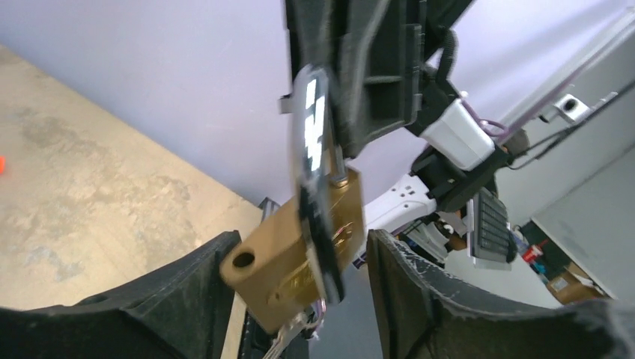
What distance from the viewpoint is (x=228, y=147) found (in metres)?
0.741

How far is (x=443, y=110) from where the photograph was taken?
28.9 cm

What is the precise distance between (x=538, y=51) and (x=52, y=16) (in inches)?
37.62

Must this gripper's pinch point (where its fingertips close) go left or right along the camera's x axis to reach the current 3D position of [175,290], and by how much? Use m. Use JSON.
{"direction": "left", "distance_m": 0.029}

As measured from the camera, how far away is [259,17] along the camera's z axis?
60.8 cm

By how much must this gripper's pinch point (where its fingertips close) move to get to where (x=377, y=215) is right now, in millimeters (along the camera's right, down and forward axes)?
(95, 27, 368)

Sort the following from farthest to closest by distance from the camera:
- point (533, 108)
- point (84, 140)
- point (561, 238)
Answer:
point (561, 238)
point (533, 108)
point (84, 140)

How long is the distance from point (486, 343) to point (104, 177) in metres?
0.607

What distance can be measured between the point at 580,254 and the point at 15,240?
3163 millimetres

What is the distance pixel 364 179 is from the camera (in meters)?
0.800

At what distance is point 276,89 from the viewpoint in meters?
0.679

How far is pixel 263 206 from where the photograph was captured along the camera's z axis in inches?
31.43

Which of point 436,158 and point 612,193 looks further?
point 612,193

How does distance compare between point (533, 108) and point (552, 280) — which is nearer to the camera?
point (533, 108)

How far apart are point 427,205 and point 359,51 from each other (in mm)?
417

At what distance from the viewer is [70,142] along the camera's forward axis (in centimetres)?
52.2

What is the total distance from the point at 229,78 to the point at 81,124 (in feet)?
0.914

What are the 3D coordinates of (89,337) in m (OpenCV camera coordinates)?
(-0.038, 0.025, 0.051)

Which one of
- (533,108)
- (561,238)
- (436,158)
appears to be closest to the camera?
(436,158)

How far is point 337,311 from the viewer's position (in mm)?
692

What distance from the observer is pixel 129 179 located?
555 mm

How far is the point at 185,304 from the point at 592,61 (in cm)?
88.4

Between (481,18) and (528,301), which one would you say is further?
(528,301)

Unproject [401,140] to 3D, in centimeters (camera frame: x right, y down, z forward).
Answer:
(18.5, -9.7, 75.1)

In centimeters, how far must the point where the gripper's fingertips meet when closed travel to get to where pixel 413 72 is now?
9.9

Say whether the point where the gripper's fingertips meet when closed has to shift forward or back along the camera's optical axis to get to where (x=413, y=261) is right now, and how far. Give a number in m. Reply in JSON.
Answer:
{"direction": "back", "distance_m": 0.047}

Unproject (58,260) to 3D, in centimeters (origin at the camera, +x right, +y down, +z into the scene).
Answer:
(-32.0, 9.5, 38.6)
